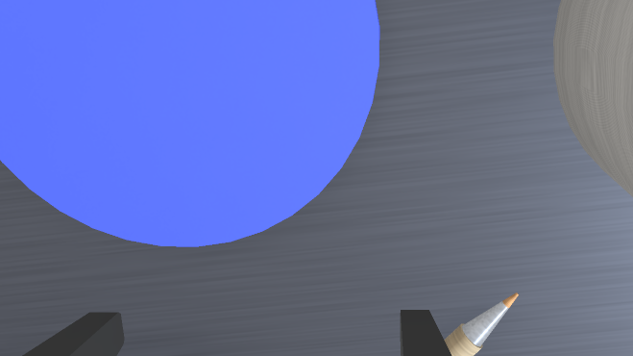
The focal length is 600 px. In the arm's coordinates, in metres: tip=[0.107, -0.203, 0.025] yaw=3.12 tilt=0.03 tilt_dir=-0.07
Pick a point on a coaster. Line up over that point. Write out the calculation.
Coaster: pixel (179, 79)
Spot straight below the gripper: (283, 275)
Error right in the picture ~ -0.021 m
Error up in the picture ~ 0.054 m
Picture right, in the arm's axes = (cos(yaw), sin(yaw)) = (cos(3.12), sin(3.12)) = (-1.000, 0.022)
Picture up, in the arm's axes = (-sin(yaw), cos(yaw)) = (-0.022, -1.000)
Move = error right * picture right + error up * picture up = -0.021 * (-1.000, 0.022) + 0.054 * (-0.022, -1.000) = (0.020, -0.054) m
Goal = tip + move = (0.107, -0.203) + (0.020, -0.054) = (0.127, -0.257) m
Distance to move = sqrt(0.020**2 + (-0.054)**2) = 0.058 m
Lined up to begin with (within 0.02 m)? 0.058 >= 0.02, so no
